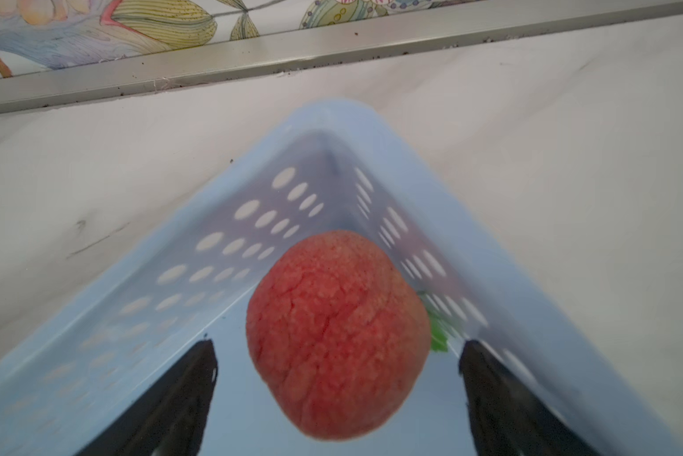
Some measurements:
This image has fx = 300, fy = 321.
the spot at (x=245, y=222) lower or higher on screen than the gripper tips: higher
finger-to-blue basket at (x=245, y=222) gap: 2.0 in
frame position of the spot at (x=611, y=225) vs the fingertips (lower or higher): higher
